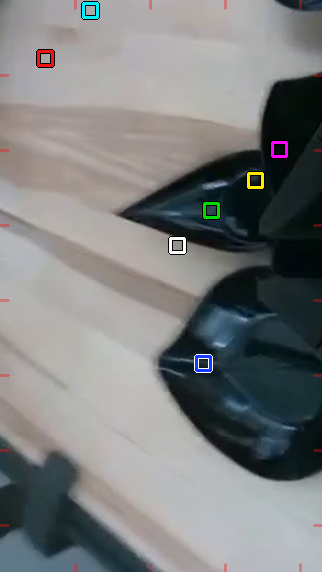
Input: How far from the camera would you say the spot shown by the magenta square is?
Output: That's 195 millimetres.
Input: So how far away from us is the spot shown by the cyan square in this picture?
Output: I'd estimate 312 millimetres.
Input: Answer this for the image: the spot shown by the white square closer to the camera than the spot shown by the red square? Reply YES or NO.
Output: YES
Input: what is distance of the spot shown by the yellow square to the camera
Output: Estimated at 219 millimetres.
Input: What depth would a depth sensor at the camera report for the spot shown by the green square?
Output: It's 227 millimetres away.
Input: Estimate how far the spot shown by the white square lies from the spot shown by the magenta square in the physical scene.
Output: That's roughly 79 millimetres.
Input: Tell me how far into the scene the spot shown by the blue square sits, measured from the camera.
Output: Approximately 213 millimetres.
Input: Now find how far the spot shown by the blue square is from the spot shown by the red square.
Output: Around 253 millimetres.
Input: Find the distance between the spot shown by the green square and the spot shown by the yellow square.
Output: Estimated: 25 millimetres.
